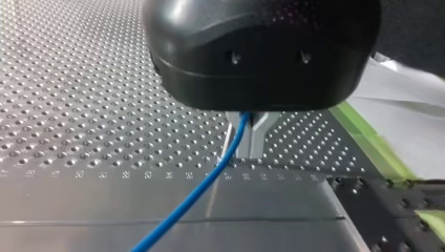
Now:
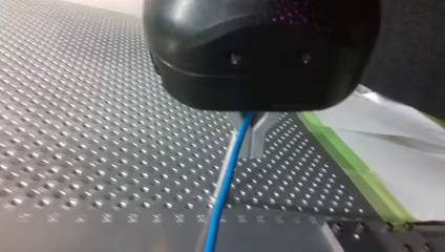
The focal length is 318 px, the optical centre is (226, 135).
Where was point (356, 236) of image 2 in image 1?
[354, 191]
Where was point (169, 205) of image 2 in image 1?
[180, 164]
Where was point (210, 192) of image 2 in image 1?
[218, 154]
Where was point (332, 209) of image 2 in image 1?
[333, 168]
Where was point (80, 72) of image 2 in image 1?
[101, 52]
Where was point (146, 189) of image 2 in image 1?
[160, 151]
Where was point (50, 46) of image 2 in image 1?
[74, 30]
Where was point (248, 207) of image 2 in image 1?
[252, 166]
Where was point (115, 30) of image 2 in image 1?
[133, 12]
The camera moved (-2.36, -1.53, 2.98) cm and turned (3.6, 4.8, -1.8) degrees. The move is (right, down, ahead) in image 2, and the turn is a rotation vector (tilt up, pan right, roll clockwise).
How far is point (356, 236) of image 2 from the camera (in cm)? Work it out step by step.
Match in image 1: (354, 191)
Lens distortion: small
Corrected for the turn = (354, 191) rotated by (-3.6, -4.8, 1.8) degrees = (323, 213)
Shift in x = 323 - 356 = -33 px
Pixels from centre = 323 - 226 = 97 px
Depth = (focal length · move right - pixels from centre · move ahead) / shift = (318 · (-2.36) - 97 · 2.98) / (-33) = (-750.48 - 289.06) / (-33) = -1039.54 / (-33) = 31.5 cm
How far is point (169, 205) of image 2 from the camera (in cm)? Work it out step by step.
Match in image 1: (180, 164)
Lens distortion: small
Corrected for the turn = (180, 164) rotated by (-3.6, -4.8, 1.8) degrees = (151, 183)
Shift in y = 183 - 205 = -22 px
Pixels from centre = 183 - 135 = 48 px
Depth = (focal length · move down - pixels from centre · move ahead) / shift = (318 · (-1.53) - 48 · 2.98) / (-22) = (-486.54 - 143.04) / (-22) = -629.58 / (-22) = 28.6 cm
